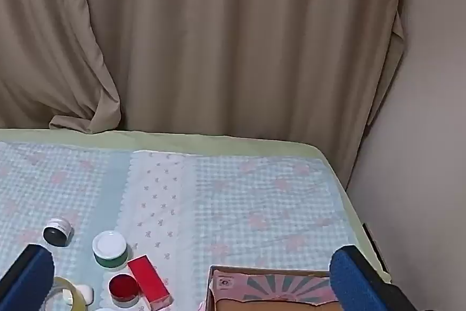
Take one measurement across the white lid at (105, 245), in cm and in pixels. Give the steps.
Real span ≈ 6.9 cm
Endpoints: (92, 245), (127, 245)
Span in the image = 127 - 92 = 35 px
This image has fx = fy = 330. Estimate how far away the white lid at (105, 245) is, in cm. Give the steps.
Depth = focal length · real span / span in the image = 330 · 6.9 / 35 = 65.1 cm
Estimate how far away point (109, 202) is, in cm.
76.5
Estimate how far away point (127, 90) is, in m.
0.996
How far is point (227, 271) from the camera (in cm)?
52.4
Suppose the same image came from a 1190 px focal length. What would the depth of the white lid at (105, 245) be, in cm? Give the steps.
Depth = focal length · real span / span in the image = 1190 · 6.9 / 35 = 234.6 cm
